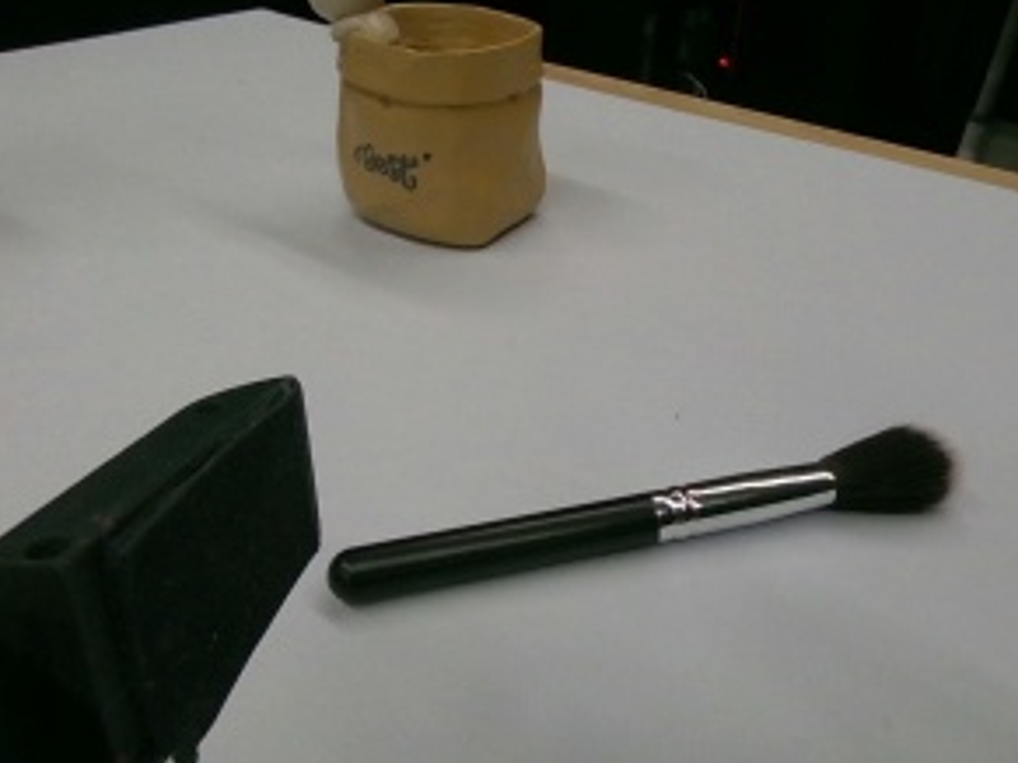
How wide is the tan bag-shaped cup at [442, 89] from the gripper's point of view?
It measures about 7.6cm.
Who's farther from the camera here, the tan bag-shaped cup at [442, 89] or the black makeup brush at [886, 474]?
The tan bag-shaped cup is more distant.
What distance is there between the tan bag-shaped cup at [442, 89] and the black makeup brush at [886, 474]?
Roughly 19.5cm in a straight line.
